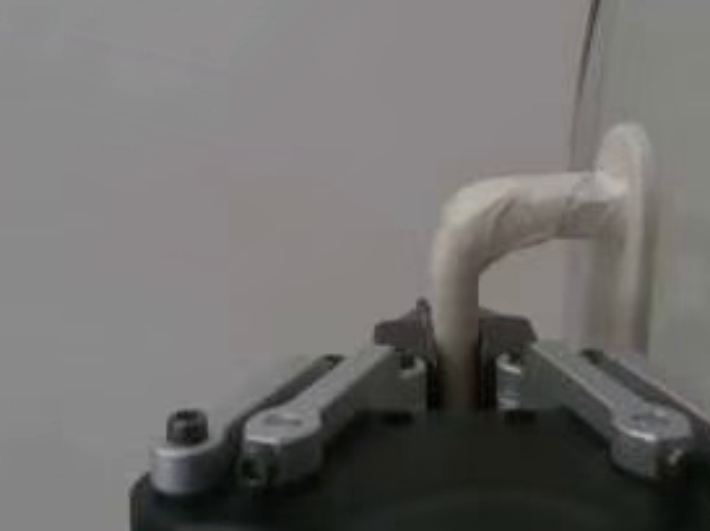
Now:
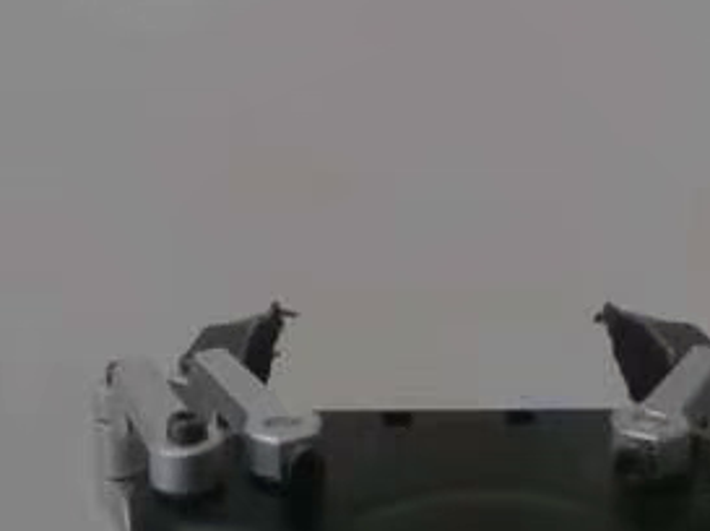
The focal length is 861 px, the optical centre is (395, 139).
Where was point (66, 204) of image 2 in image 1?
[109, 333]
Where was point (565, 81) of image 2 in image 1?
[595, 126]
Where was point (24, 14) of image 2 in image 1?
[41, 150]
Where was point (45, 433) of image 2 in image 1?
out of view
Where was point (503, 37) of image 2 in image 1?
[524, 91]
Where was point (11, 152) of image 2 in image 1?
[48, 289]
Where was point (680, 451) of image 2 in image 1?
on the gripper
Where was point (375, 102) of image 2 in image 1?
[403, 180]
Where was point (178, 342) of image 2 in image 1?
hidden
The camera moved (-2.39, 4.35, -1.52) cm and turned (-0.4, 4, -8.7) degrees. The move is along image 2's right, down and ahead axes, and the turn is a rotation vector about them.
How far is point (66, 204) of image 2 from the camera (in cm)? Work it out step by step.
In image 1: (109, 333)
Lens distortion: small
Corrected for the turn = (109, 333) rotated by (0.4, -4, 8.7) degrees = (15, 281)
Parallax in y = 281 - 204 = 77 px
Pixels from centre = 281 - 139 = 142 px
Depth = (focal length × move down - pixels from centre × move ahead) / parallax = (861 × 4.35 - 142 × (-1.52)) / 77 = (3745.35 - (-215.84)) / 77 = 3961.19 / 77 = 51.4 cm
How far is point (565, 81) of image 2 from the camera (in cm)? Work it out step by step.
In image 1: (595, 126)
Lens distortion: small
Corrected for the turn = (595, 126) rotated by (0.4, -4, 8.7) degrees = (533, 146)
Parallax in y = 146 - 81 = 65 px
Pixels from centre = 146 - 139 = 7 px
Depth = (focal length × move down - pixels from centre × move ahead) / parallax = (861 × 4.35 - 7 × (-1.52)) / 65 = (3745.35 - (-10.64)) / 65 = 3755.99 / 65 = 57.8 cm
